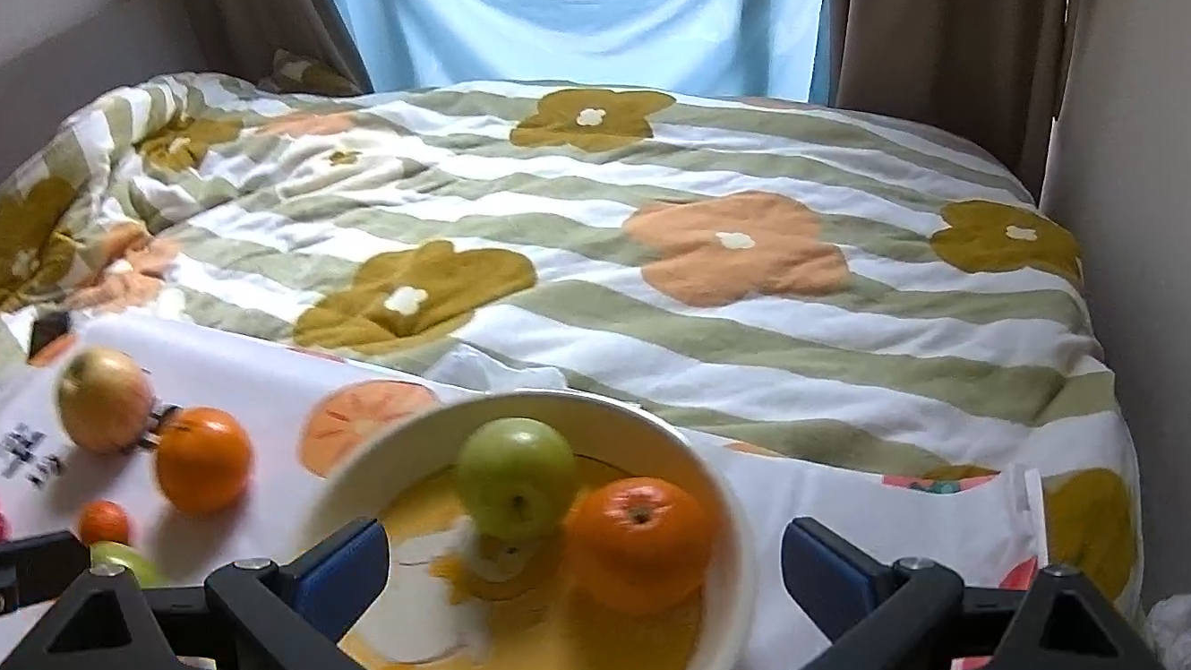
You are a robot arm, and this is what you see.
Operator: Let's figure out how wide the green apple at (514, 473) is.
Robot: 53 millimeters
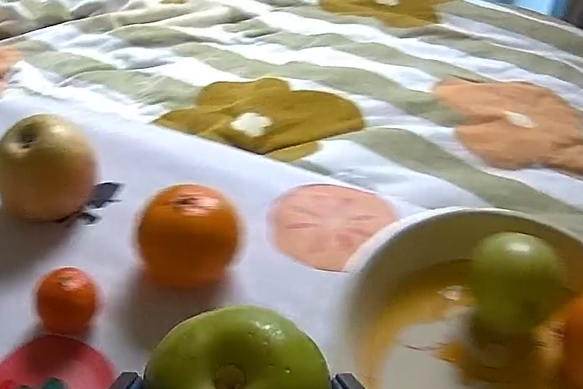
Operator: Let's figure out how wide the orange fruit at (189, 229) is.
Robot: 56 millimeters
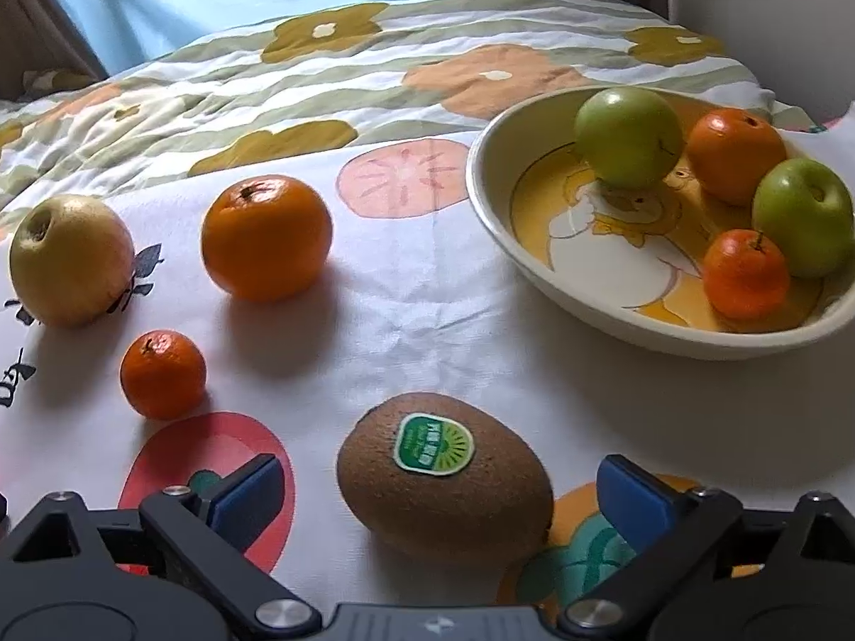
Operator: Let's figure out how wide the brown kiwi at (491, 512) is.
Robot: 63 millimeters
